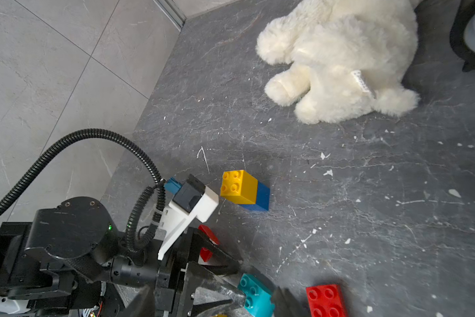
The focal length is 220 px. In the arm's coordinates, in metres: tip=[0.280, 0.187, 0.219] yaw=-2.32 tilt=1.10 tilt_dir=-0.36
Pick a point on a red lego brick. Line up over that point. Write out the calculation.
Red lego brick: pixel (325, 302)
Going straight down, the gripper lands at: (326, 301)
Gap right in the picture ≈ -0.001 m
Gap up in the picture ≈ -0.001 m
Picture right, in the arm's axes = (cos(yaw), sin(yaw)) = (cos(-2.32), sin(-2.32)) = (-0.681, -0.732)
Picture up, in the arm's axes = (-sin(yaw), cos(yaw)) = (0.732, -0.681)
Move = gap right * picture right + gap up * picture up = -0.001 * (-0.681, -0.732) + (-0.001) * (0.732, -0.681) = (0.000, 0.001) m
Goal = tip + move = (0.280, 0.187) + (0.000, 0.001) = (0.280, 0.188) m
Length of the move = sqrt(0.000^2 + 0.001^2) = 0.001 m
Lined up before moving (within 0.02 m)? 0.001 < 0.02, so yes
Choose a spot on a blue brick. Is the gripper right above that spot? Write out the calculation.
Blue brick: pixel (258, 304)
Going straight down, the gripper lands at: (326, 301)
Gap right in the picture ≈ -0.078 m
Gap up in the picture ≈ -0.004 m
Picture right, in the arm's axes = (cos(yaw), sin(yaw)) = (cos(-2.32), sin(-2.32)) = (-0.681, -0.732)
Picture up, in the arm's axes = (-sin(yaw), cos(yaw)) = (0.732, -0.681)
Move = gap right * picture right + gap up * picture up = -0.078 * (-0.681, -0.732) + (-0.004) * (0.732, -0.681) = (0.050, 0.060) m
Goal = tip + move = (0.280, 0.187) + (0.050, 0.060) = (0.330, 0.247) m
Length of the move = sqrt(0.050^2 + 0.060^2) = 0.078 m
Lined up (within 0.02 m)? 0.078 >= 0.02, so no
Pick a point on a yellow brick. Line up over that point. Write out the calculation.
Yellow brick: pixel (238, 189)
Going straight down, the gripper lands at: (326, 301)
Gap right in the picture ≈ -0.063 m
Gap up in the picture ≈ 0.111 m
Picture right, in the arm's axes = (cos(yaw), sin(yaw)) = (cos(-2.32), sin(-2.32)) = (-0.681, -0.732)
Picture up, in the arm's axes = (-sin(yaw), cos(yaw)) = (0.732, -0.681)
Move = gap right * picture right + gap up * picture up = -0.063 * (-0.681, -0.732) + 0.111 * (0.732, -0.681) = (0.124, -0.029) m
Goal = tip + move = (0.280, 0.187) + (0.124, -0.029) = (0.404, 0.158) m
Length of the move = sqrt(0.124^2 + (-0.029)^2) = 0.127 m
Lined up before moving (within 0.02 m)? 0.127 >= 0.02, so no
